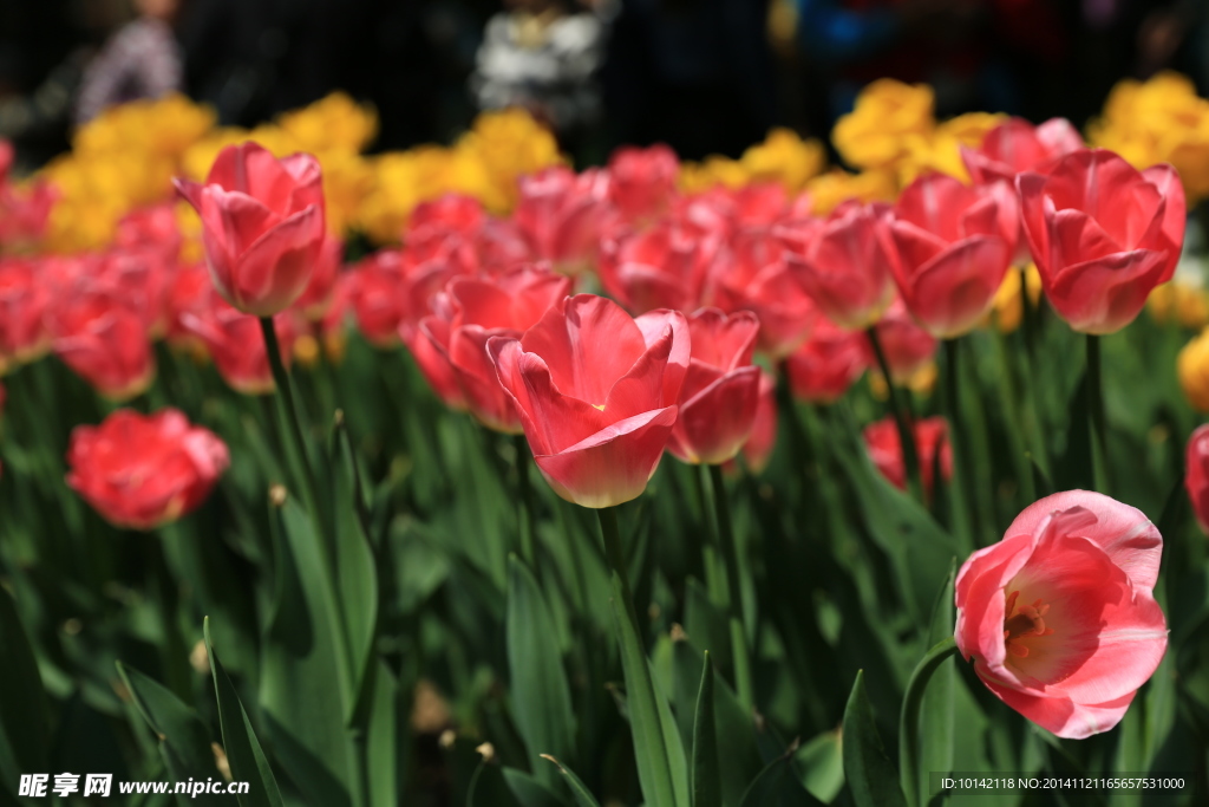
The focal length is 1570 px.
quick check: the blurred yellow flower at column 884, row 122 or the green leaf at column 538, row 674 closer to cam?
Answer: the green leaf
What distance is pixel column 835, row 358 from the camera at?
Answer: 28.6 inches
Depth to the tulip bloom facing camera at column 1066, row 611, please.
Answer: 18.3 inches
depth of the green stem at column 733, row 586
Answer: 22.8 inches
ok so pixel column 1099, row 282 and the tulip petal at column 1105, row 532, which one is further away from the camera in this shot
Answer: pixel column 1099, row 282
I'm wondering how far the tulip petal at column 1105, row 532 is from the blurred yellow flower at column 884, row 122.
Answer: 20.2 inches
